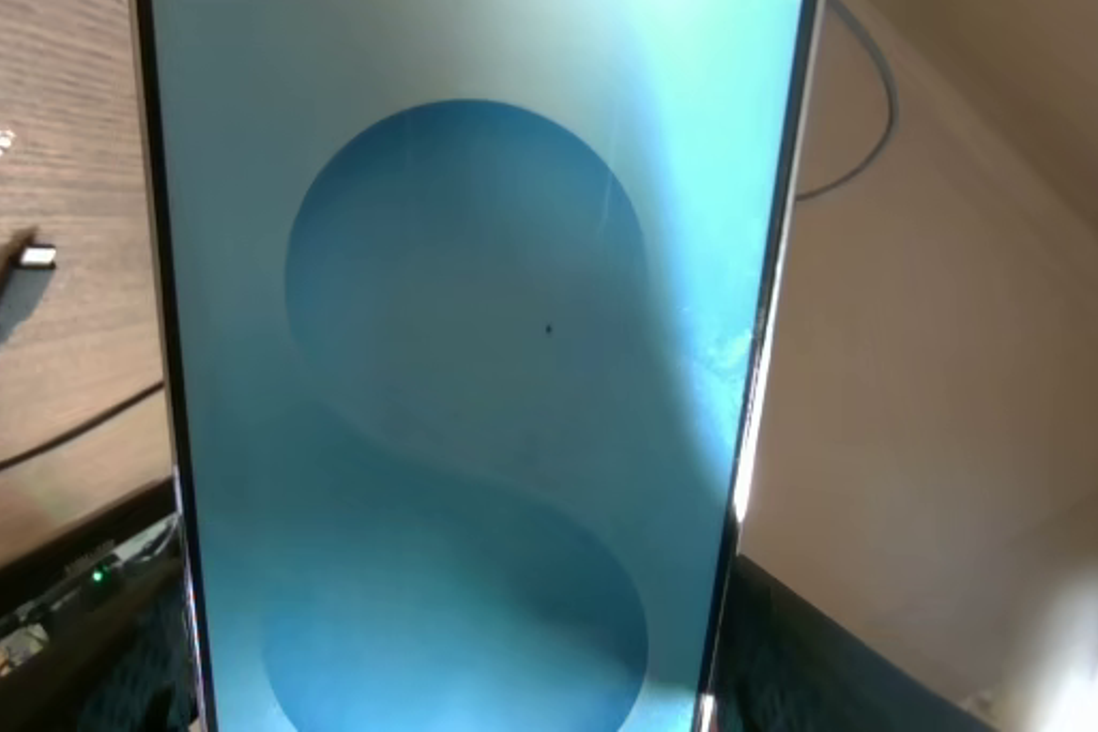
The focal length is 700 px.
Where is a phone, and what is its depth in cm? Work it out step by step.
Pixel: (469, 144)
Opposite edges: (165, 346), (765, 346)
Apparent size = 765 - 165 = 600 px
Actual size ≈ 6.9 cm
Depth = focal length * actual size / apparent size = 700 * 6.9 / 600 = 8.1 cm
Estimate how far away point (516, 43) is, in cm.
7.1
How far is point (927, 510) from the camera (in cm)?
79.0
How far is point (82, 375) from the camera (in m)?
0.282
